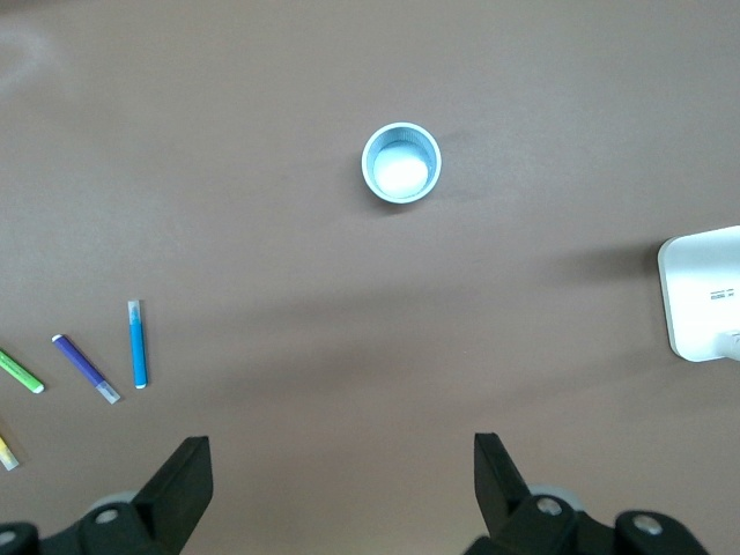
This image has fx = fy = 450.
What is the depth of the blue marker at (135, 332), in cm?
67.5
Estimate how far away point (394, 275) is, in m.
0.620
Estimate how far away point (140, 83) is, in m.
0.612
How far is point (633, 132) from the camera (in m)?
0.571
